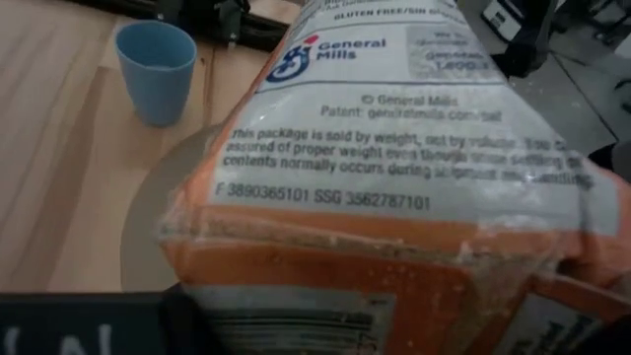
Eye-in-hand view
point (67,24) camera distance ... 1.4 feet.
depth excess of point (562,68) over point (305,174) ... 11.4 feet.
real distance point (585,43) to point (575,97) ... 4.5 feet.
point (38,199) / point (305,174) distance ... 1.2 feet.
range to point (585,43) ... 13.1 feet.
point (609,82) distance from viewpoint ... 12.6 feet.
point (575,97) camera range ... 10.5 feet.
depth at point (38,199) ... 1.0 feet.
